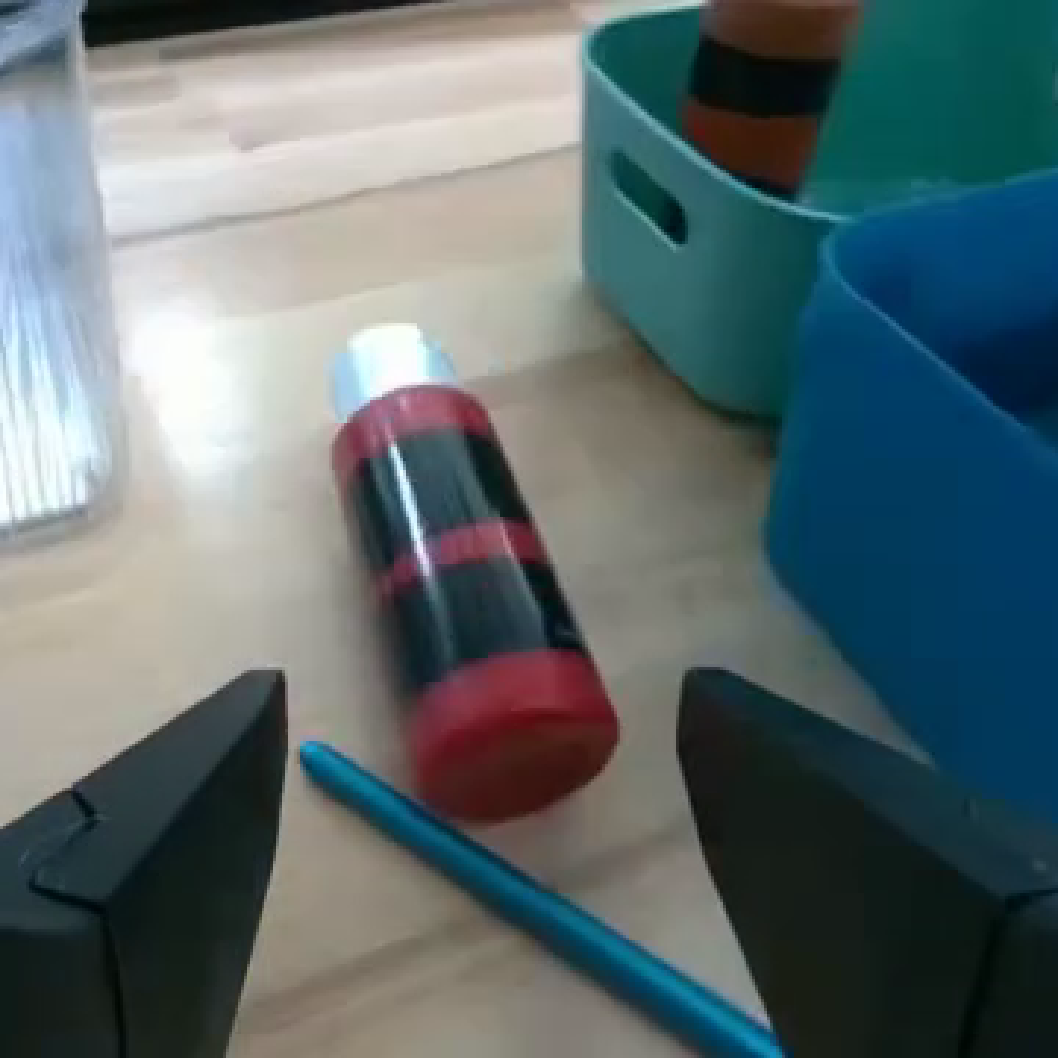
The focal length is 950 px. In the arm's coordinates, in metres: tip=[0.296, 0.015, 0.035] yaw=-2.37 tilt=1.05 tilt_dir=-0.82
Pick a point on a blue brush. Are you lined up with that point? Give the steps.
Blue brush: pixel (548, 909)
Spot straight below the gripper: (453, 875)
Gap right in the picture ≈ 0.015 m
Gap up in the picture ≈ -0.006 m
Picture right, in the arm's axes = (cos(yaw), sin(yaw)) = (cos(-2.37), sin(-2.37)) = (-0.717, -0.697)
Picture up, in the arm's axes = (-sin(yaw), cos(yaw)) = (0.697, -0.717)
Move = gap right × picture right + gap up × picture up = 0.015 × (-0.717, -0.697) + (-0.006) × (0.697, -0.717) = (-0.015, -0.006) m
Target = tip + move = (0.296, 0.015) + (-0.015, -0.006) = (0.281, 0.009) m
Distance to move = √((-0.015)² + (-0.006)²) = 0.016 m
Lined up (within 0.02 m)? 0.016 < 0.02, so yes
